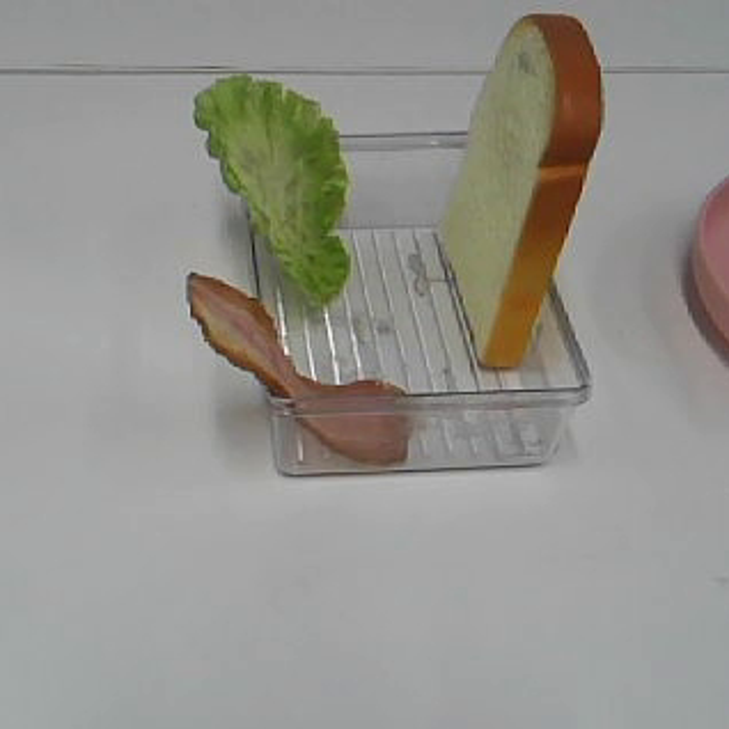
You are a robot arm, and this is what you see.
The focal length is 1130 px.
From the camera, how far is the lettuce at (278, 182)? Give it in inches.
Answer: That's 21.8in.
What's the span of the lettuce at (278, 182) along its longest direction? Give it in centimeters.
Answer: It measures roughly 10.3cm.
